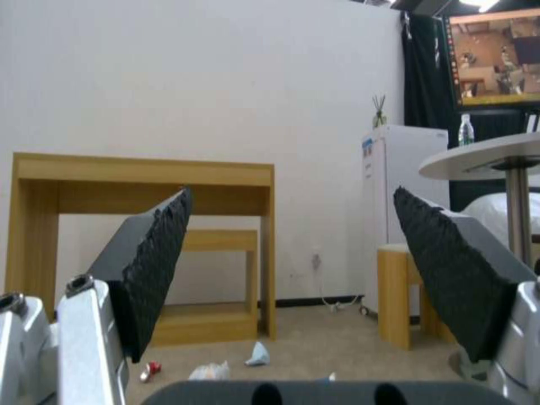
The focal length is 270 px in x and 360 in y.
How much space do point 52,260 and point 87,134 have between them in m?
0.750

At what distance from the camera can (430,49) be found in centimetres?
260.8

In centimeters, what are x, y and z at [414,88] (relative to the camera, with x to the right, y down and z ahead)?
(137.4, -82.3, 253.5)

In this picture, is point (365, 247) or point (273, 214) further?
point (365, 247)

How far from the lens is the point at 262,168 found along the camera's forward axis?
160.8cm

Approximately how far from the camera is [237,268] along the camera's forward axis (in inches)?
84.31

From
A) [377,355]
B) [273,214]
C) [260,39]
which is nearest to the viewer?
[377,355]

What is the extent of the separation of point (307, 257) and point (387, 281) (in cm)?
80.7

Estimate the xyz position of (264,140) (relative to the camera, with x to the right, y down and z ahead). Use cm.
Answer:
(-4.5, -39.3, 226.4)

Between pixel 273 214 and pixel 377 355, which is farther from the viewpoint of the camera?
pixel 273 214

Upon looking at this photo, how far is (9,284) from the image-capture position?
1.298 metres

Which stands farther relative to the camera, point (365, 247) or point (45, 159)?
point (365, 247)

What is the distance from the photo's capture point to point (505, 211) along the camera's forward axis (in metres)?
2.080

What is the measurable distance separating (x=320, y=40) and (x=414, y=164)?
3.974 ft

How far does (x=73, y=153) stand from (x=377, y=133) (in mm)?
2188

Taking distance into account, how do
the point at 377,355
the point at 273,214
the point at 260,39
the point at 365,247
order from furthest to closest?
the point at 260,39 → the point at 365,247 → the point at 273,214 → the point at 377,355

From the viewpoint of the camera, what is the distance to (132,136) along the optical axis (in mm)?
2065

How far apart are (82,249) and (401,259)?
2.139 meters

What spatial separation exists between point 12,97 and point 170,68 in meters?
1.096

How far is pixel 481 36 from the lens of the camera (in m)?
1.038

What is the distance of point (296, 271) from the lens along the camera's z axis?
2250 mm

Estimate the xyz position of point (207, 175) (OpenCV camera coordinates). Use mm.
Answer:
(-352, -119, 1544)

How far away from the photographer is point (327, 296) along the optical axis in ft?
7.490
